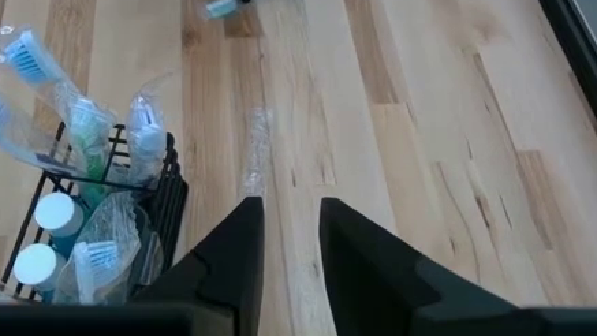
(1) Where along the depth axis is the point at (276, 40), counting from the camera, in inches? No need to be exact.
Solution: ~17in.
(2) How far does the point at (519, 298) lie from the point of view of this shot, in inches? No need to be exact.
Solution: ~15in.
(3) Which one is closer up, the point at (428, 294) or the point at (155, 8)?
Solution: The point at (428, 294).
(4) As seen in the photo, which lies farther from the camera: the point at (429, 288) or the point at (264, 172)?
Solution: The point at (264, 172).
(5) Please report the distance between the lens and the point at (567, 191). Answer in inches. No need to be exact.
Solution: ~17in.
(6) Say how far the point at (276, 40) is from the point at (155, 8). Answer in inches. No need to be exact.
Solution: ~5in.
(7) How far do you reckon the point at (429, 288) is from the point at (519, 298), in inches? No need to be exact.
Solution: ~14in.
